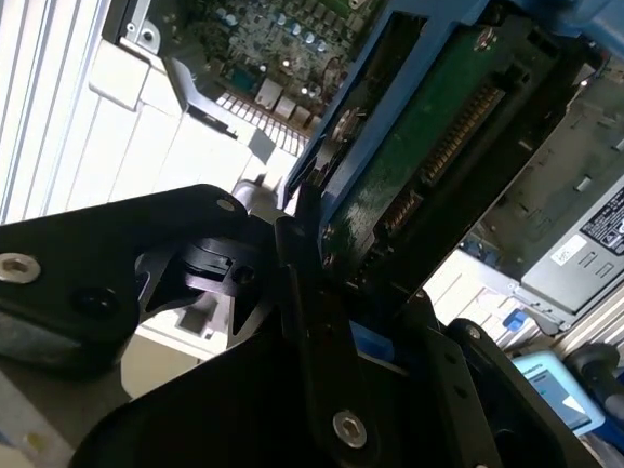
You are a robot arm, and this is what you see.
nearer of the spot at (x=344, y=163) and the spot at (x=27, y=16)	the spot at (x=344, y=163)
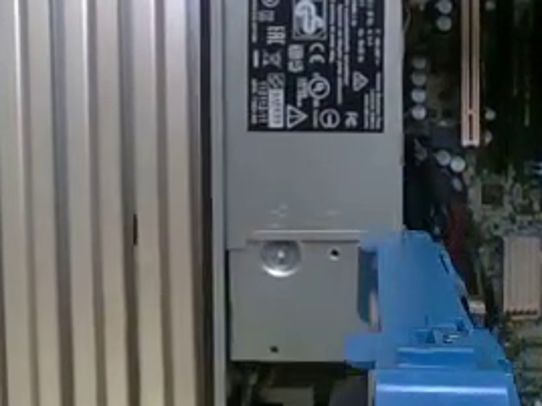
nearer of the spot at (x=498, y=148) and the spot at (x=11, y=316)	the spot at (x=498, y=148)
